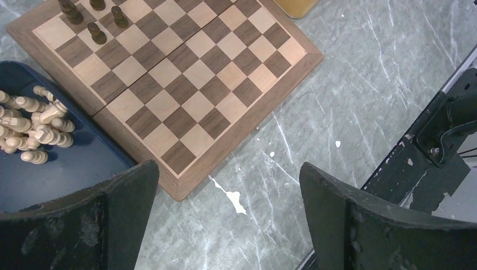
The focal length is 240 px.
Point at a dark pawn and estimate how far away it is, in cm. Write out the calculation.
Pixel: (98, 35)
Edges: (89, 23), (103, 43)
Apparent span = √((103 - 89)² + (43 - 23)²) = 24 px
True span ≈ 2.6 cm
Depth = focal length × true span / apparent span = 240 × 2.6 / 24 = 26.0 cm
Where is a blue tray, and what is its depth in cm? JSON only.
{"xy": [81, 165], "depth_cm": 29.2}
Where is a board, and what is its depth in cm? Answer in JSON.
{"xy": [189, 75], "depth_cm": 31.1}
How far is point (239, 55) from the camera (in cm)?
32.8
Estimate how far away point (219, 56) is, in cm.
32.2
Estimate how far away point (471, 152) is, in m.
0.41
